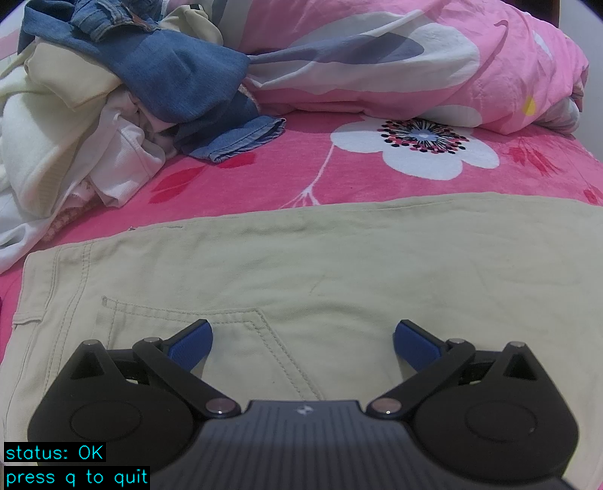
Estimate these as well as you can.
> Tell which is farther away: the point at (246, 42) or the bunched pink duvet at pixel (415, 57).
The point at (246, 42).
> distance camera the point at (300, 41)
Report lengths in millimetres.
About 311 millimetres.
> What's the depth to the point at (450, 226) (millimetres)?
About 206 millimetres.
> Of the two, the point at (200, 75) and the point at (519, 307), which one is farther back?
The point at (200, 75).
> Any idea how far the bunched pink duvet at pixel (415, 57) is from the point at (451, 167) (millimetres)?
About 160 millimetres.
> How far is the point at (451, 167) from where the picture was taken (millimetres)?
About 302 millimetres.
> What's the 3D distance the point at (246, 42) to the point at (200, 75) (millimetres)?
About 135 millimetres.
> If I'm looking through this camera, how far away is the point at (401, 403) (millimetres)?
About 61 millimetres.
